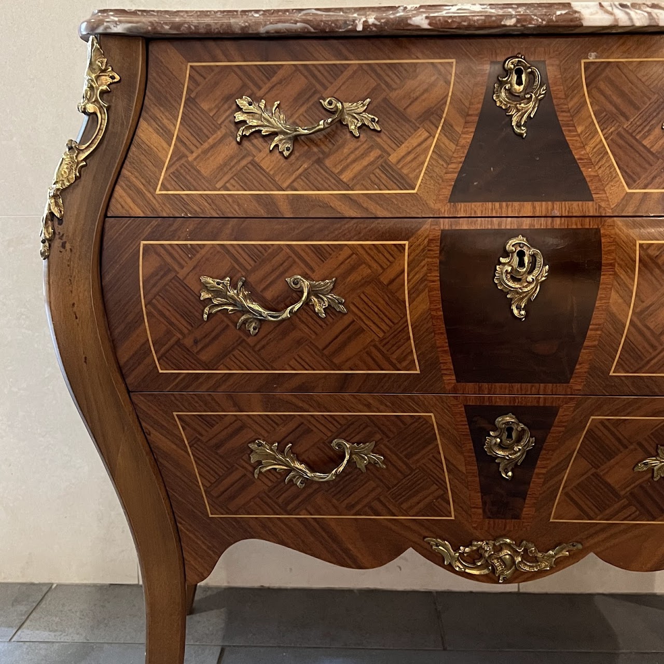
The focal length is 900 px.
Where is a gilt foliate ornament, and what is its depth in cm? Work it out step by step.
Pixel: (73, 148)
Edges: (42, 258), (95, 38)
Span in pixels = √((95 − 42)² + (258 − 38)²) = 226 px
Real span ≈ 28.0 cm
Depth = focal length × real span ÷ span in pixels = 900 × 28.0 ÷ 226 = 111.5 cm
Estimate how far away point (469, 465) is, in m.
1.174
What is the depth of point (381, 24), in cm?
106.0
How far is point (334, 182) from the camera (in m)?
1.103
